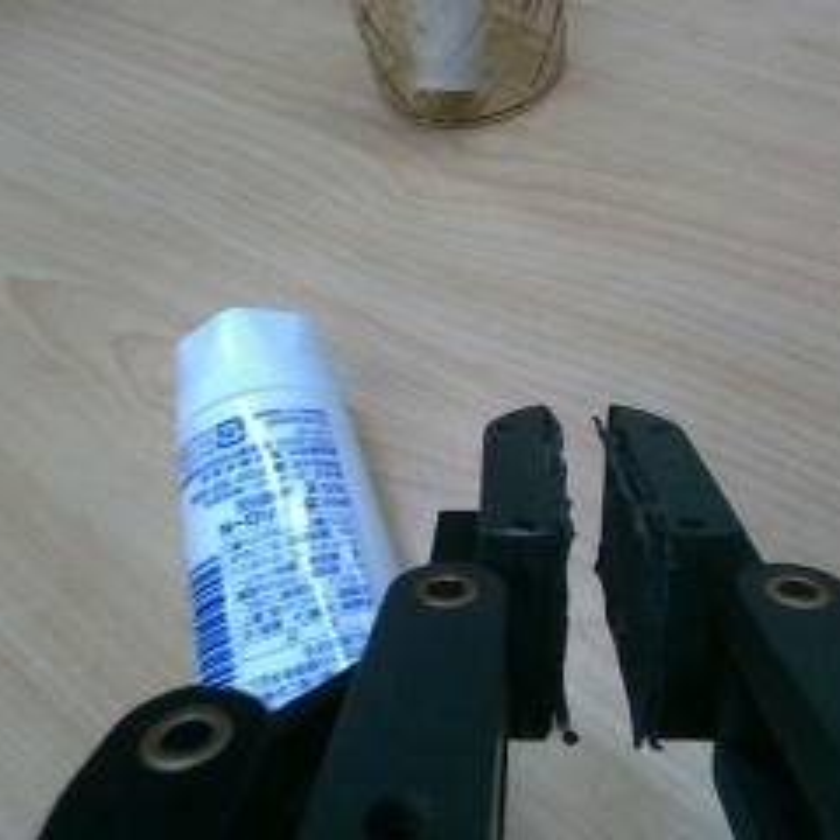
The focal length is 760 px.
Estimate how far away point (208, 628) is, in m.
0.142
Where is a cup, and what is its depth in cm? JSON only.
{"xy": [460, 61], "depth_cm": 25.4}
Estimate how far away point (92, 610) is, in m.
0.181
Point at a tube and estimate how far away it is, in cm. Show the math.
Location: (264, 509)
Opposite edges: (183, 515), (371, 498)
Apparent size = √((371 − 183)² + (515 − 498)²) = 189 px
Physical size ≈ 3.8 cm
Depth = focal length × physical size / apparent size = 760 × 3.8 / 189 = 15.3 cm
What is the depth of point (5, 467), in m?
0.209
